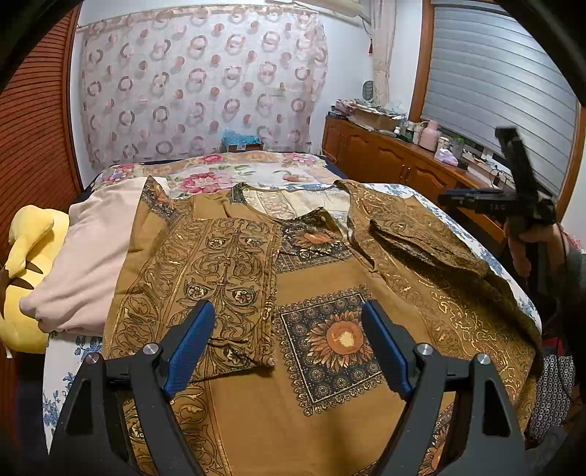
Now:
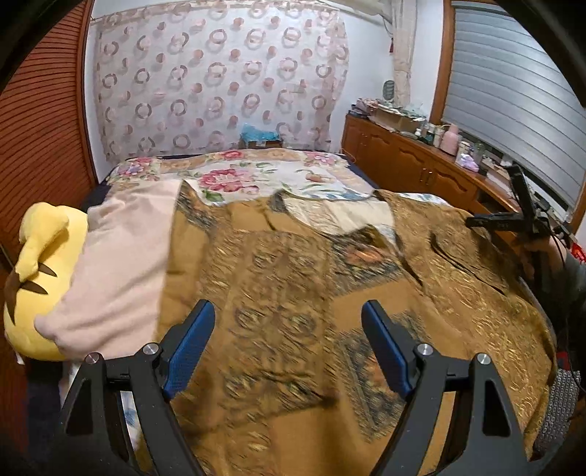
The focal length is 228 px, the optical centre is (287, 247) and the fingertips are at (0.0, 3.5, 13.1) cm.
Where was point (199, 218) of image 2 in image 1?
[160, 208]
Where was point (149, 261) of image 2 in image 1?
[115, 244]
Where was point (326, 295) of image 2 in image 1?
[269, 271]
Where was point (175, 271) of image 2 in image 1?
[134, 251]
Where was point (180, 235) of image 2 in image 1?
[142, 221]
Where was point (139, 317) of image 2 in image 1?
[103, 289]
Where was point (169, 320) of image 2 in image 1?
[125, 289]
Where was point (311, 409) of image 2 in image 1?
[245, 374]
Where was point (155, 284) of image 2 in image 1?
[118, 262]
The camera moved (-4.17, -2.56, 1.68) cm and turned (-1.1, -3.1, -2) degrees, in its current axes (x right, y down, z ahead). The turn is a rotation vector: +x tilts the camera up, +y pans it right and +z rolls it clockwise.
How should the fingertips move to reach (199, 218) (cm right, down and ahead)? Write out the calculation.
In image 1: (160, 208)
Lens distortion: too large to triangulate
Depth by eye: about 22.8 cm
Right of the camera: about -9.4 cm
Down from the camera: about -3.1 cm
From the fingertips = (right, down, depth) - fingertips = (-9.4, -3.1, 22.8) - (0.0, 3.5, 13.1) = (-9.4, -6.6, 9.7) cm
Would the fingertips close on that exact spot? no
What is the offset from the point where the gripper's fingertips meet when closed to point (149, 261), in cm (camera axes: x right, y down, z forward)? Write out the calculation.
In image 1: (115, 244)
Lens distortion: too large to triangulate
Depth by eye: about 18.0 cm
Right of the camera: about -12.6 cm
Down from the camera: about 1.3 cm
From the fingertips = (right, down, depth) - fingertips = (-12.6, 1.3, 18.0) - (0.0, 3.5, 13.1) = (-12.6, -2.2, 4.9) cm
Would the fingertips close on that exact spot? no
